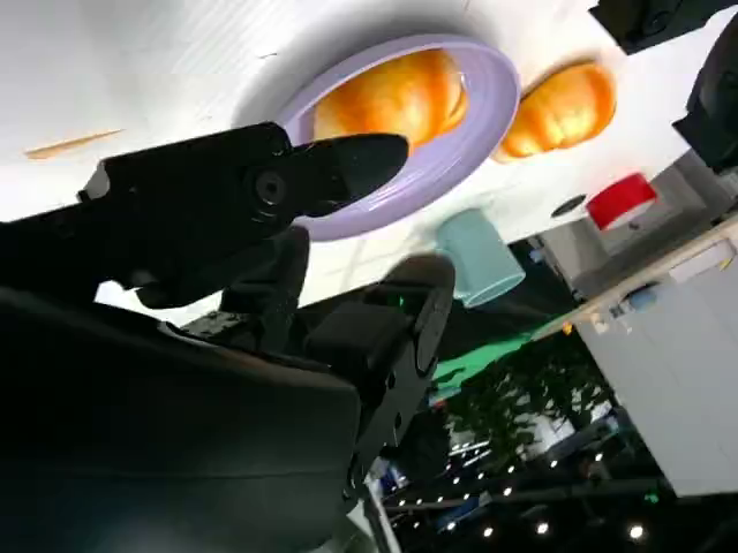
distance from camera to the spot at pixel (672, 318)? Give it in cm.
Answer: 195
Estimate depth: the spot at pixel (569, 248). Give it in cm.
Answer: 197
I need the actual distance from the spot at pixel (271, 78) to the spot at pixel (672, 379), not the on-screen one. Give it in cm.
Answer: 243
So how far away from us is the spot at pixel (672, 379) in this picture? Give it in cm.
Answer: 208
Compute the depth difference, the spot at pixel (659, 245) minus the spot at pixel (271, 78). Give it in cm.
Answer: 153
Estimate how far the spot at pixel (659, 245) lies from the spot at pixel (664, 407) in the physical scene. Give it in cm.
Answer: 92
From the camera's point of view, which is nearer: the spot at pixel (91, 40) or the spot at pixel (664, 407)?
Answer: spot at pixel (91, 40)
how far away is the spot at pixel (569, 248) from the spot at pixel (672, 318)
Give it in cm.
Answer: 55
